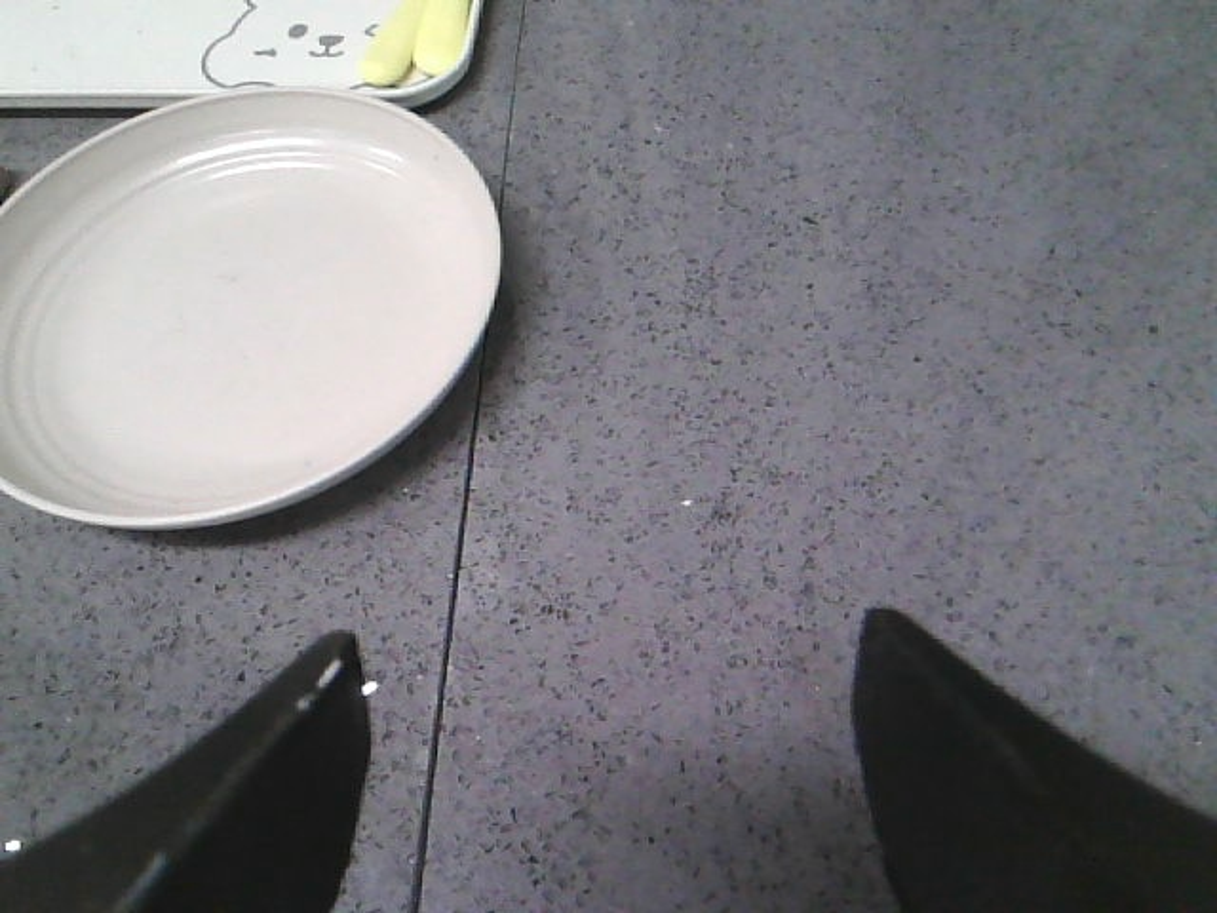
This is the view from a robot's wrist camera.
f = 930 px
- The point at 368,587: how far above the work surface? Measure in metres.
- It's 0.000 metres up.
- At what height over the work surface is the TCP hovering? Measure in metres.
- The drop is 0.144 metres.
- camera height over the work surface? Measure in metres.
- The camera is at 0.259 metres.
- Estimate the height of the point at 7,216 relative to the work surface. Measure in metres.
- It's 0.027 metres up.
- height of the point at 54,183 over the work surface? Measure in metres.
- Its height is 0.025 metres.
